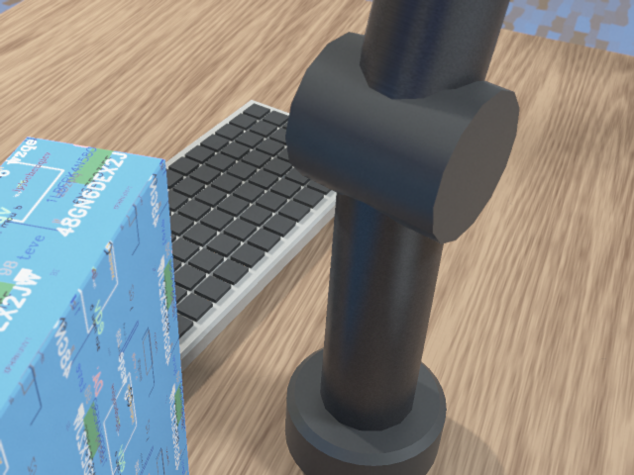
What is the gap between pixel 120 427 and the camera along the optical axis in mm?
304

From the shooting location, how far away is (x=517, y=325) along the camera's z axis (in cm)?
52.4

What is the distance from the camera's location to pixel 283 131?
653 millimetres

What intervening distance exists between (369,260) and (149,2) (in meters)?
0.610

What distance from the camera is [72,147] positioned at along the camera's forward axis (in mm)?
304

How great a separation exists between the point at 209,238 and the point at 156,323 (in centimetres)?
22.6

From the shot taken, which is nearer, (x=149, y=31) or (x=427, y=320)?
(x=427, y=320)

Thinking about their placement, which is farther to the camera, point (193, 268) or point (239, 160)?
point (239, 160)

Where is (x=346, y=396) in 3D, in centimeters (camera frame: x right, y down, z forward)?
(1.4, 7.6, 40.0)

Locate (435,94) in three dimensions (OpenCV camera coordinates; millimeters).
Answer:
(42, -51, 299)

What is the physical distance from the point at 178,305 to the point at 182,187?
0.391 feet

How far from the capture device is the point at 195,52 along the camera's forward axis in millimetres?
783

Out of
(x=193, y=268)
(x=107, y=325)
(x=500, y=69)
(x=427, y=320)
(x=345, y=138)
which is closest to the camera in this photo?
(x=107, y=325)

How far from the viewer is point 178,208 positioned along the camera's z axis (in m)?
0.574

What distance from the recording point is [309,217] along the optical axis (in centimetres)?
57.5

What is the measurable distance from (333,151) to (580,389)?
255mm

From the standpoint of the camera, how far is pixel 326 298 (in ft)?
1.751

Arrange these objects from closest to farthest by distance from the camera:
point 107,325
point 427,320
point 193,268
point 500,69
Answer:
point 107,325, point 427,320, point 193,268, point 500,69

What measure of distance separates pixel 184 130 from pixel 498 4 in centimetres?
42.3

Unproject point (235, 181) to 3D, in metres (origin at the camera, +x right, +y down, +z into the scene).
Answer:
(-0.058, -0.040, 0.598)

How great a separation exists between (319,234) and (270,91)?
0.658 ft

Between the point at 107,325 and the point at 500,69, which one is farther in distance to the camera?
the point at 500,69

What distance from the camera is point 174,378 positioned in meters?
0.366
